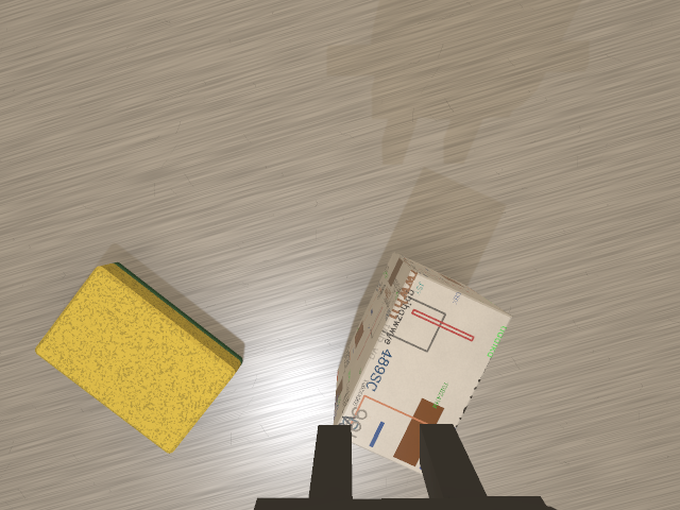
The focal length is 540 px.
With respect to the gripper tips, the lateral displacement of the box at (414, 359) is 19 millimetres right.
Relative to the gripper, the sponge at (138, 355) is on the left.
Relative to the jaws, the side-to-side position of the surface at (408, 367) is 17 millimetres right.
